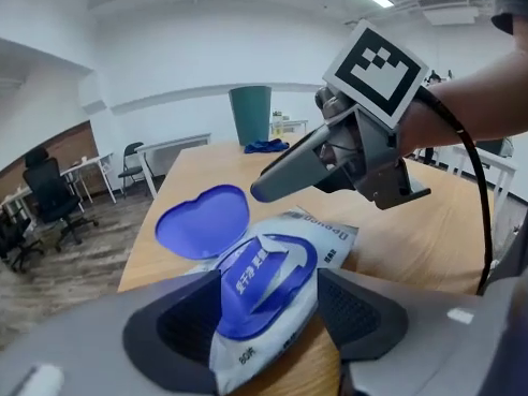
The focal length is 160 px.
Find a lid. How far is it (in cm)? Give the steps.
Location: (200, 228)
Opposite edges: (164, 246), (247, 205)
Size in pixels = √((247 - 164)² + (246 - 205)²) = 93 px
True size ≈ 9.4 cm
Distance = focal length · true size / size in pixels = 160 · 9.4 / 93 = 16.2 cm
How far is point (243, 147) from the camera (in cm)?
79.4
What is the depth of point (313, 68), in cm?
283.6
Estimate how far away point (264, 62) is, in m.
2.48
